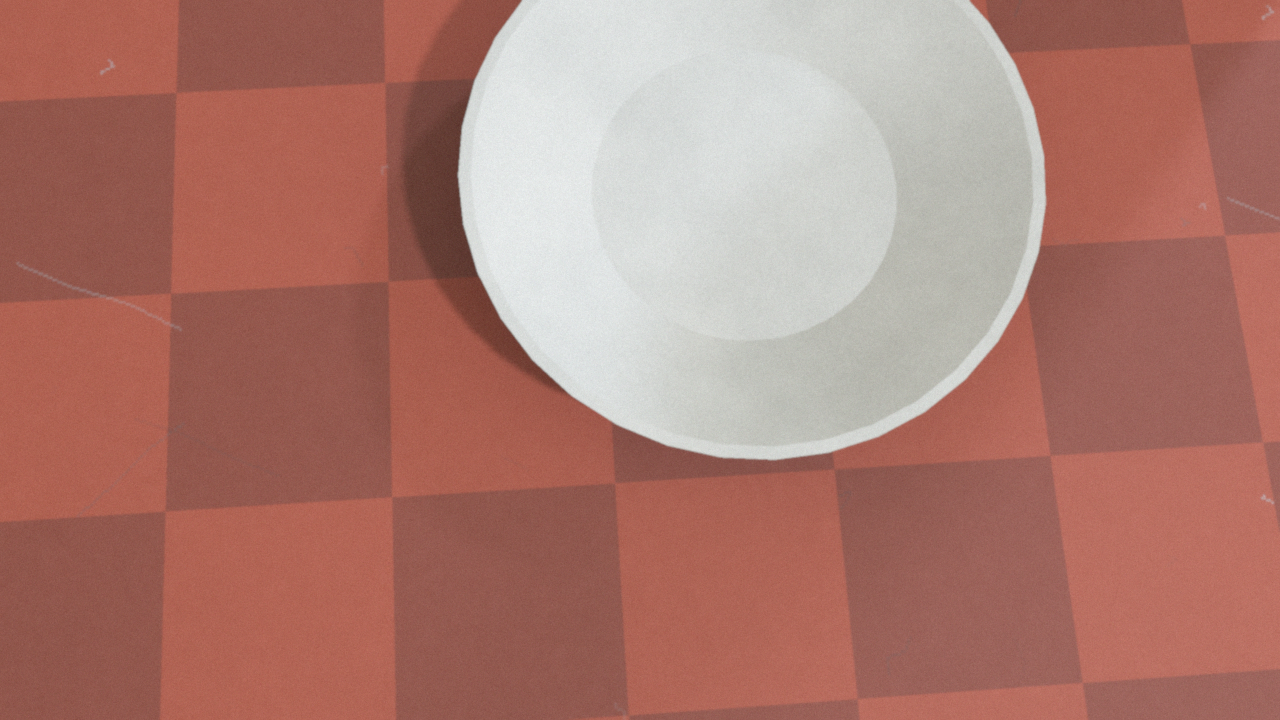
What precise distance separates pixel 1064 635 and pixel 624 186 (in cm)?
15.7

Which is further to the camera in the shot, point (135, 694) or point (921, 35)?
point (921, 35)

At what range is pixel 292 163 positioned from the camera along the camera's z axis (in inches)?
10.17

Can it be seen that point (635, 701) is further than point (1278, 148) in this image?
No

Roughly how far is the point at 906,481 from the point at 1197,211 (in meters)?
0.109

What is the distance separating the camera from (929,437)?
249 millimetres

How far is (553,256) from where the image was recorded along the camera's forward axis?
0.798ft

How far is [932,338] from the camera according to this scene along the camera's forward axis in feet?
0.777

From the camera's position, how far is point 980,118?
9.76 inches

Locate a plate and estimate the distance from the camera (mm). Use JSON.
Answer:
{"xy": [753, 210], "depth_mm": 255}

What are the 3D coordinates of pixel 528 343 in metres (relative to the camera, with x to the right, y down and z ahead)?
(-0.026, -0.004, 0.229)

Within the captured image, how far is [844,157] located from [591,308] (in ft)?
0.260

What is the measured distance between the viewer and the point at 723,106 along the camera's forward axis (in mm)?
260

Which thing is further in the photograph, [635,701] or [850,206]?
[850,206]

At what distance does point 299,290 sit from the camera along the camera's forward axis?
252 mm

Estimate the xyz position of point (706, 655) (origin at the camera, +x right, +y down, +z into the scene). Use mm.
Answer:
(16, 72, 237)

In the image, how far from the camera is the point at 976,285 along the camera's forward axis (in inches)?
9.40

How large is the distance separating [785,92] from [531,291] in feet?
0.292
